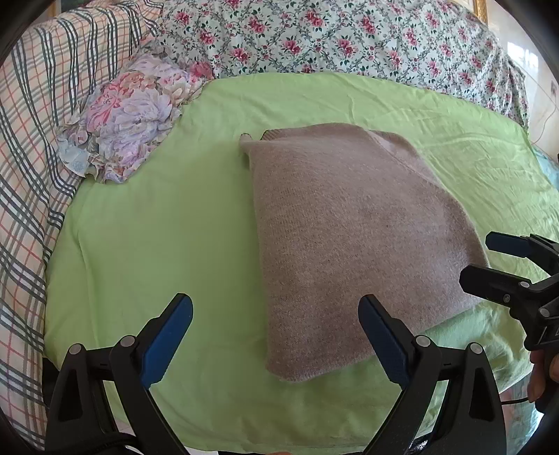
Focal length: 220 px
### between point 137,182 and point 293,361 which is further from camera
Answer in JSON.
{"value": "point 137,182"}

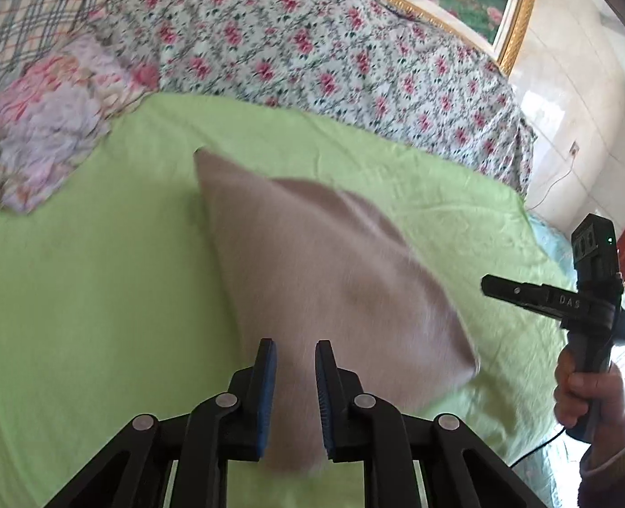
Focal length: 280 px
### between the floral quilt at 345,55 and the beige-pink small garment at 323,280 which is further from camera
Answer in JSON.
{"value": "floral quilt"}

